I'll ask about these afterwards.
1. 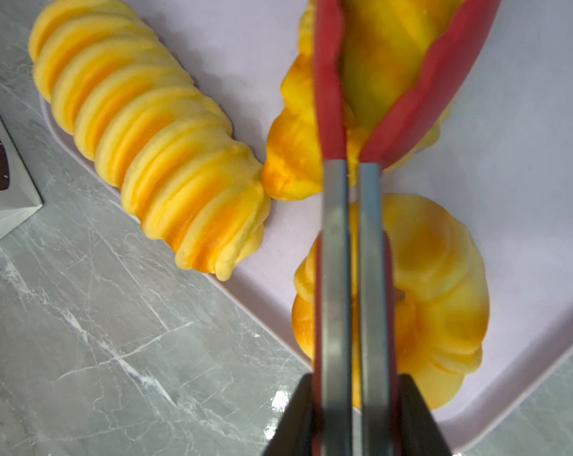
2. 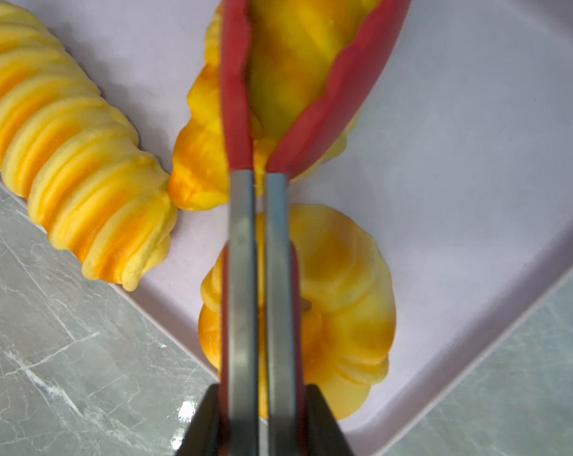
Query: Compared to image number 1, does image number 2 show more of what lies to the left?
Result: no
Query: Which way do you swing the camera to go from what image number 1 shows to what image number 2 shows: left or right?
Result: right
